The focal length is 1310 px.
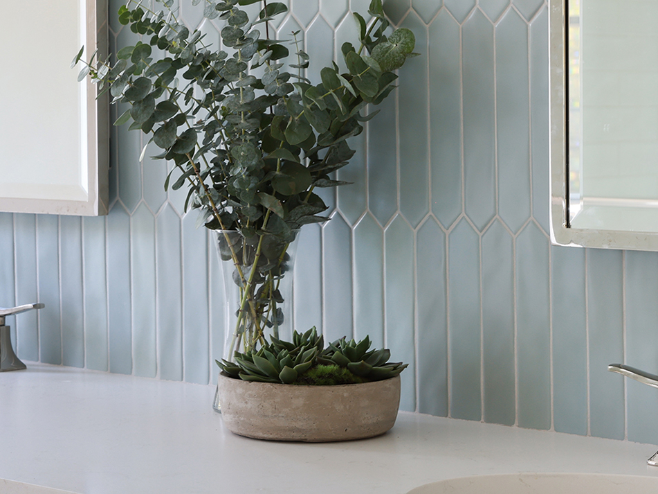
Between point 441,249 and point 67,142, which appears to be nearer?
point 441,249

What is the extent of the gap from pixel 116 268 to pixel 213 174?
314mm

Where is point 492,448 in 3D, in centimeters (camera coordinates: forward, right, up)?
(123, 15, -18)

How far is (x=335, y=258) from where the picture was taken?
1.44m

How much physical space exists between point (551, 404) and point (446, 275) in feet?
0.54

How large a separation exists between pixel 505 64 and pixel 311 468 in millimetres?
443

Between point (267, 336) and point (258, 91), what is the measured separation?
10.4 inches

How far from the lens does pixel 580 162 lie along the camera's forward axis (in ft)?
4.10

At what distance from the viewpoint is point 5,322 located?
5.49 feet

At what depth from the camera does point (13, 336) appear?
174 centimetres

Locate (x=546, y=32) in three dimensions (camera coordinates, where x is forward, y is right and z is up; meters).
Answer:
(1.27, 0.20, 0.20)

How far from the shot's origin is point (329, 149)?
1355 mm

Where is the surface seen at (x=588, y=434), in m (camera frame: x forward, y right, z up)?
(1.29, 0.24, -0.18)

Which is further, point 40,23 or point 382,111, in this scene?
point 40,23

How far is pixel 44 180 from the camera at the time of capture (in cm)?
165

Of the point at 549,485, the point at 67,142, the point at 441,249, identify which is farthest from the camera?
the point at 67,142

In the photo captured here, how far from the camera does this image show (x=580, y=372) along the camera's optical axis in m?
1.29

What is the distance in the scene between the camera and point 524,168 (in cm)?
130

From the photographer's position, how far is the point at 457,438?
1.28 meters

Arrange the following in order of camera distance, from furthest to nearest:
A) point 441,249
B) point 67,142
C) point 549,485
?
point 67,142
point 441,249
point 549,485

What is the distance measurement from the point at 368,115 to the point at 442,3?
0.44 ft

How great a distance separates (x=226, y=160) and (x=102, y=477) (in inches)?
15.5

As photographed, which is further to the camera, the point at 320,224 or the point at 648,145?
the point at 320,224
